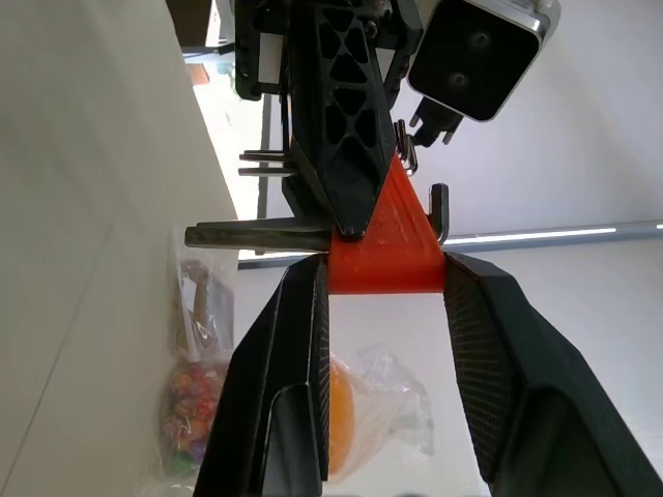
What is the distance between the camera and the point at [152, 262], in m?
0.419 m.
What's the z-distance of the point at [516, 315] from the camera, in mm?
68 mm.
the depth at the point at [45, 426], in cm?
26.4 cm.
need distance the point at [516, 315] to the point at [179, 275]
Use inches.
17.1 in.
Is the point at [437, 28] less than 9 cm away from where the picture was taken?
Nope.
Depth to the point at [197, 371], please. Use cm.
43.3 cm.
